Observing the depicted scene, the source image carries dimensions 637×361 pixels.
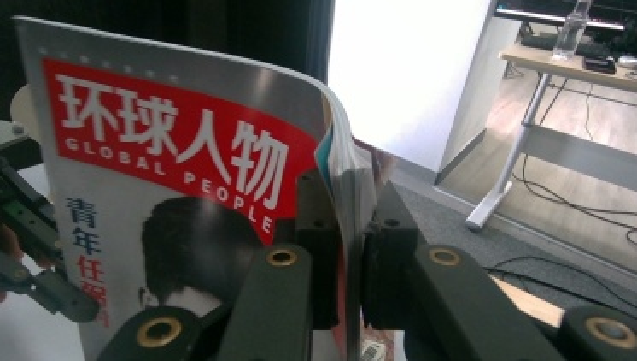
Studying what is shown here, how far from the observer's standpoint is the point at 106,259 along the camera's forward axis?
19.6cm

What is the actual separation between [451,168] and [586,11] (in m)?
0.944

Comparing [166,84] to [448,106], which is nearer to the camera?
[166,84]

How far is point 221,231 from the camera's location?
0.168 metres

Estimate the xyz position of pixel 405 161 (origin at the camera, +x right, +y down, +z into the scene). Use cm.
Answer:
(45.0, -9.8, 194.1)

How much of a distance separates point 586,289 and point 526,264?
0.207 meters

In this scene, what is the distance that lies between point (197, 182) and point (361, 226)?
0.103 m

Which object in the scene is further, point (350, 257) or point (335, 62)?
point (335, 62)

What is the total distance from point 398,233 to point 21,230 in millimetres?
263

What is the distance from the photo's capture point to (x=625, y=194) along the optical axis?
79.74 inches

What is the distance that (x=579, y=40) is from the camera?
4.458 ft

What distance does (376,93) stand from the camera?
6.215 ft

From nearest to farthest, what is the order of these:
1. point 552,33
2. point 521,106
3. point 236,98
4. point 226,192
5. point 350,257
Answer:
point 350,257
point 236,98
point 226,192
point 552,33
point 521,106

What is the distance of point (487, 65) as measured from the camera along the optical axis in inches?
69.55

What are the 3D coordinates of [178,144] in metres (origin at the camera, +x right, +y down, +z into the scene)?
(-0.061, -0.016, 0.159)

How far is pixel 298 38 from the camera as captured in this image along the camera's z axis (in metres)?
1.576

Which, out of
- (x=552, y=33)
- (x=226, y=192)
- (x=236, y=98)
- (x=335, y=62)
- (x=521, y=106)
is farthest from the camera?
(x=521, y=106)

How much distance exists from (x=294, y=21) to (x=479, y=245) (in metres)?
1.208

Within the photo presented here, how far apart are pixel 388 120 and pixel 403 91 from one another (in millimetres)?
175

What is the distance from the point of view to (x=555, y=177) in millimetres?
2116

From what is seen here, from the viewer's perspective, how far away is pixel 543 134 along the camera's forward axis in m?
1.650

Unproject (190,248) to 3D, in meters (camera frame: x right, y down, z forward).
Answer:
(-0.061, 0.033, 0.176)

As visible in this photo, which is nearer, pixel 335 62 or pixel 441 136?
pixel 441 136
